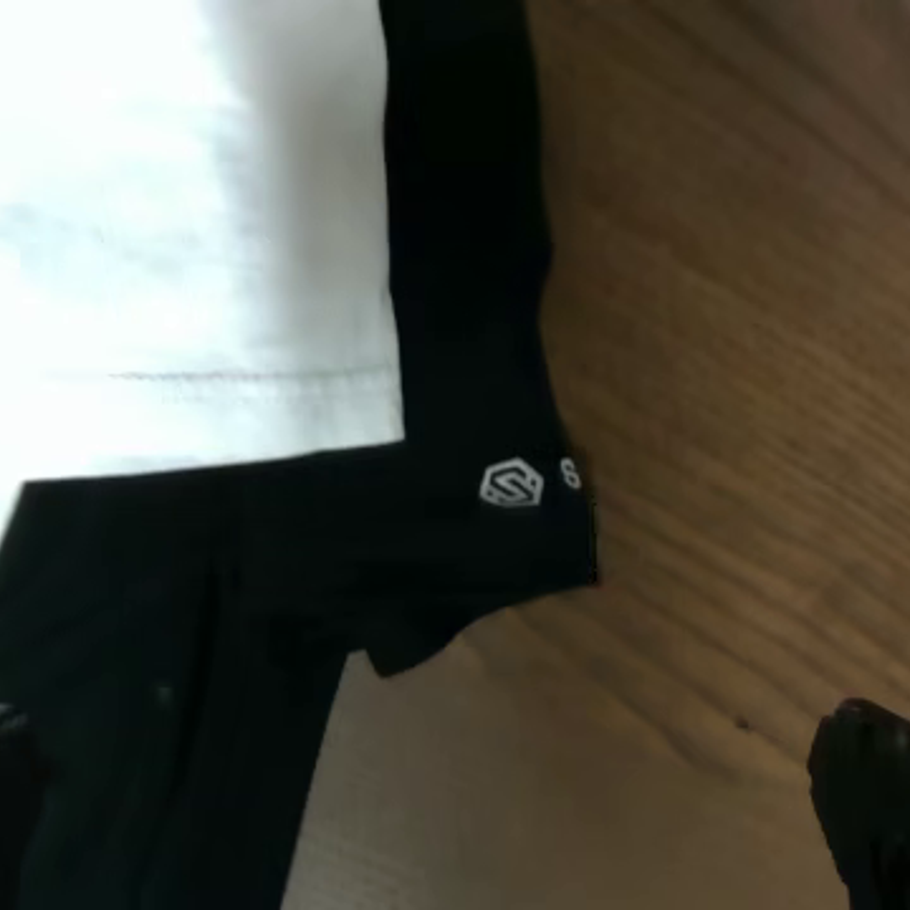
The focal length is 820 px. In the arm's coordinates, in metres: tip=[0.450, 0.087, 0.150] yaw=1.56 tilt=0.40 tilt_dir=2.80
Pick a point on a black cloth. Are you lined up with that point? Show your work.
Black cloth: at (185, 592)
Going straight down, the gripper lands at: (362, 541)
Offset right in the image ≈ -0.048 m
Offset up in the image ≈ -0.016 m
Image right, in the arm's axes = (cos(yaw), sin(yaw)) = (cos(1.56), sin(1.56)) = (0.011, 1.000)
Image up, in the arm's axes = (-sin(yaw), cos(yaw)) = (-1.000, 0.011)
Move = offset right × image right + offset up × image up = -0.048 × (0.011, 1.000) + (-0.016) × (-1.000, 0.011) = (0.015, -0.048) m
New position = tip + move = (0.450, 0.087) + (0.015, -0.048) = (0.465, 0.039) m
Length of the move = √(0.015² + (-0.048)²) = 0.050 m
Lined up (within 0.02 m)? 0.050 ≥ 0.02, so no
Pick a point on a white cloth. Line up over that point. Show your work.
White cloth: at (1, 218)
Going straight down, the gripper lands at: (362, 541)
Offset right in the image ≈ -0.091 m
Offset up in the image ≈ 0.082 m
Image right, in the arm's axes = (cos(yaw), sin(yaw)) = (cos(1.56), sin(1.56)) = (0.011, 1.000)
Image up, in the arm's axes = (-sin(yaw), cos(yaw)) = (-1.000, 0.011)
Move = offset right × image right + offset up × image up = -0.091 × (0.011, 1.000) + 0.082 × (-1.000, 0.011) = (-0.083, -0.090) m
New position = tip + move = (0.450, 0.087) + (-0.083, -0.090) = (0.367, -0.003) m
Length of the move = √((-0.083)² + (-0.090)²) = 0.122 m
Lined up already (within 0.02 m)? 0.122 ≥ 0.02, so no
